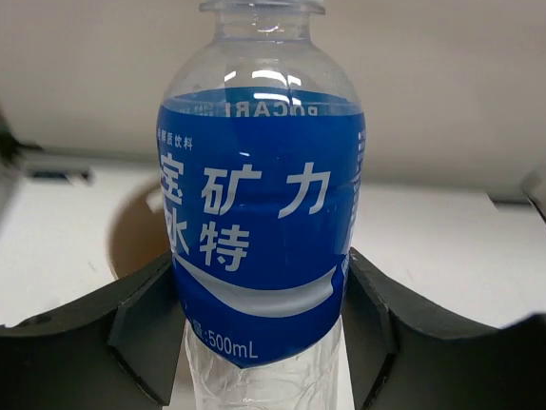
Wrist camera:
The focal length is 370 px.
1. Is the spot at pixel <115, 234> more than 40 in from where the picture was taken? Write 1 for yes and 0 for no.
0
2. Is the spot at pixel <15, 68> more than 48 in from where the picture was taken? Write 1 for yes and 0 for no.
0
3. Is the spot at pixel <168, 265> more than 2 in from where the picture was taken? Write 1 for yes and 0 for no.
1
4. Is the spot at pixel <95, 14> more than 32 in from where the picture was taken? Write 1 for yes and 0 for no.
0
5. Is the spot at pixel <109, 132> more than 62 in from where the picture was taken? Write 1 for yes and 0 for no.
0
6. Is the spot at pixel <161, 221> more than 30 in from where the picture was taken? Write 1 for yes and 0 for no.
0
